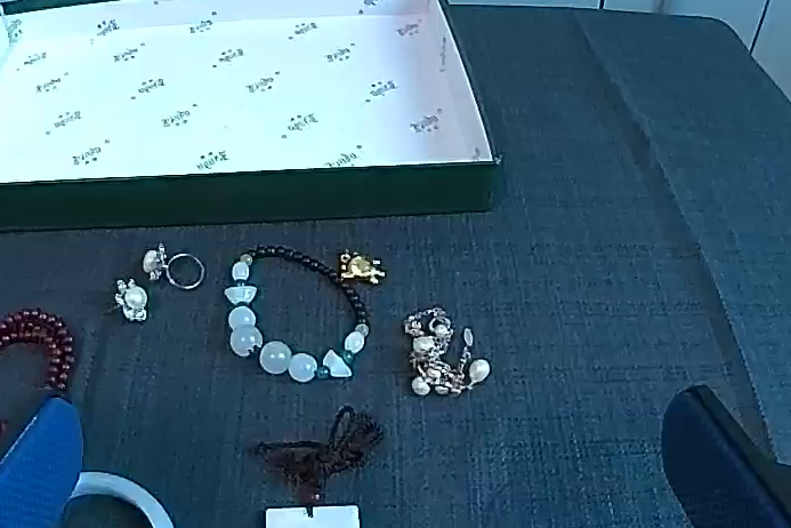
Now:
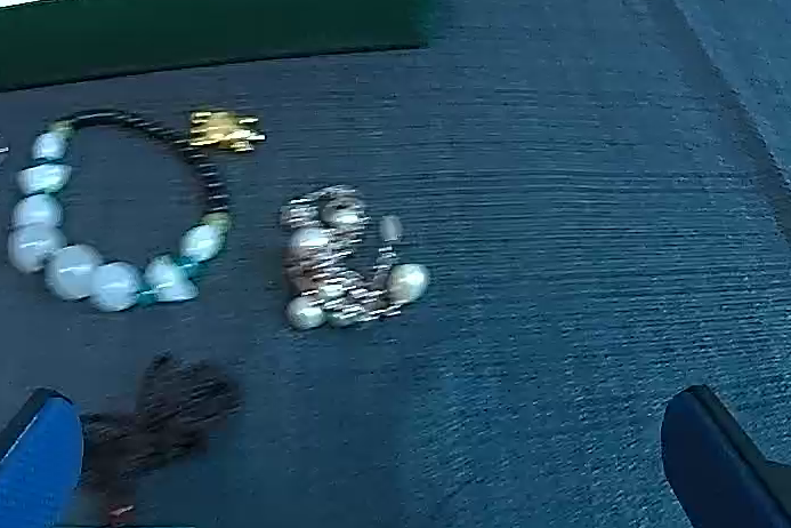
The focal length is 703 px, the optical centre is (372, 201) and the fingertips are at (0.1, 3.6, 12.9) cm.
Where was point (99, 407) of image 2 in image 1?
[298, 437]
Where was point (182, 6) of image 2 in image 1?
[326, 184]
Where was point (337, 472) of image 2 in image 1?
[439, 477]
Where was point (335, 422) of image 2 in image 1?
[437, 449]
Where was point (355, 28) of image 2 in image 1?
[442, 200]
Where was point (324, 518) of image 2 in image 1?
[432, 501]
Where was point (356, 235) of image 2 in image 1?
[447, 341]
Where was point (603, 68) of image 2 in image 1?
[607, 227]
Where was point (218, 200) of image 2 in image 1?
[362, 315]
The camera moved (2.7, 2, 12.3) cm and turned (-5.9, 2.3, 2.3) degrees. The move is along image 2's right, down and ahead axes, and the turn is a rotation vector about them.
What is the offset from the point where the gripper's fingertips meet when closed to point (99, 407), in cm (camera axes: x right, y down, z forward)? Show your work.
In image 1: (298, 437)
Lens distortion: too large to triangulate
Depth by eye ≈ 15.4 cm
Right of the camera ≈ -6.5 cm
Down from the camera ≈ 4.9 cm
Offset = (right, down, depth) - fingertips = (-6.5, 4.9, 15.4) - (0.1, 3.6, 12.9) = (-6.6, 1.3, 2.5) cm
Would closing now pinch that exact spot? no
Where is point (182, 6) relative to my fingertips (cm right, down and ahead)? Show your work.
In image 1: (326, 184)
Lens distortion: too large to triangulate
Depth by eye ≈ 21.2 cm
Right of the camera ≈ -6.1 cm
Down from the camera ≈ -6.2 cm
Offset = (right, down, depth) - fingertips = (-6.1, -6.2, 21.2) - (0.1, 3.6, 12.9) = (-6.2, -9.8, 8.3) cm
Would closing now pinch that exact spot? no
